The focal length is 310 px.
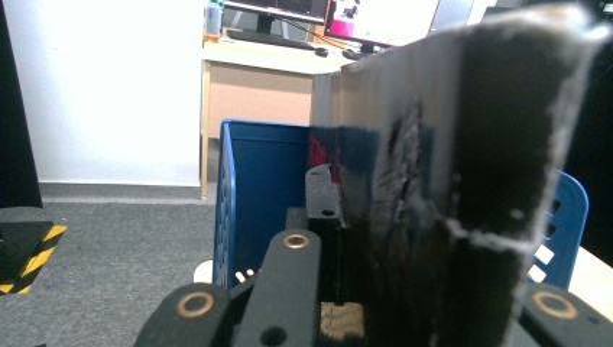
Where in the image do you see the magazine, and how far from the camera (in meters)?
[463,180], 0.044 meters

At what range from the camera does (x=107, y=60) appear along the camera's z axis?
1171mm

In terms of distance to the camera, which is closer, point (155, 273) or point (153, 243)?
point (155, 273)

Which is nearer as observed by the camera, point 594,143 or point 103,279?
point 103,279

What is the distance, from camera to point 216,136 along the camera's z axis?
1461mm

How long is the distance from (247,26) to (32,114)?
39.20 inches

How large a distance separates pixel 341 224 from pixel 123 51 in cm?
137.3

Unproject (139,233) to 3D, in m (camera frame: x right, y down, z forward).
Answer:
(-0.691, 0.247, 1.284)

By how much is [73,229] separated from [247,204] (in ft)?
4.42

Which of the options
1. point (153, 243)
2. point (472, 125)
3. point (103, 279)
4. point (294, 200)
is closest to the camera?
point (472, 125)

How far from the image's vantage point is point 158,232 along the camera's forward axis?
131.0cm

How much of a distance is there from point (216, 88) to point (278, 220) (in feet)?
4.05

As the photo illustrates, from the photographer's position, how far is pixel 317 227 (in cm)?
8.6

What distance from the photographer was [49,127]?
48.88 inches

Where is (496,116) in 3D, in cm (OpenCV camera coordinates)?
(2.4, -0.7, 4.0)

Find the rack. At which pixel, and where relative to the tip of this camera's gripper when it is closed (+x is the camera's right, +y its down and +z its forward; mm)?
[260, 188], offset (-44, 4, 119)

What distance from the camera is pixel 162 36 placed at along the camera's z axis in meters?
1.18

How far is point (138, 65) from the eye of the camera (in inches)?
47.53

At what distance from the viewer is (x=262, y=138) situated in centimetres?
21.5
